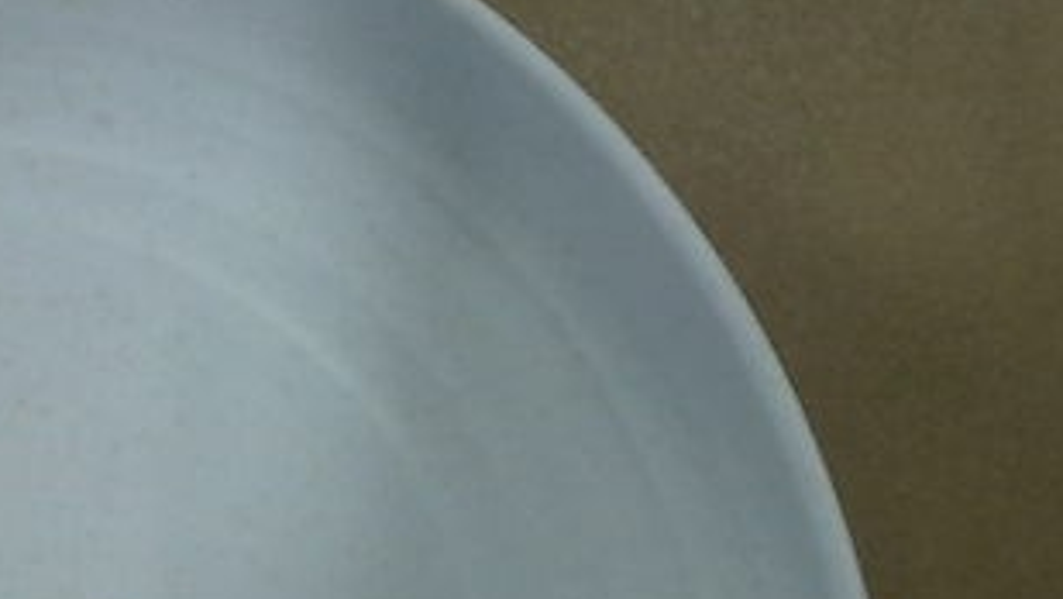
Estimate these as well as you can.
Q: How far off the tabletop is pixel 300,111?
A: 16 mm
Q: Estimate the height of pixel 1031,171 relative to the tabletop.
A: 0 mm
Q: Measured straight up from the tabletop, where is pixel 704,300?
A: 29 mm
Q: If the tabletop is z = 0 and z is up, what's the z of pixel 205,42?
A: 18 mm
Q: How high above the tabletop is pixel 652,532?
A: 15 mm
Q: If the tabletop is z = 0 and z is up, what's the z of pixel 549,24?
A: 0 mm
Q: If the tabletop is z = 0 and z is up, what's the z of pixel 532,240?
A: 19 mm
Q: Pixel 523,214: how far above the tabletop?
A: 20 mm
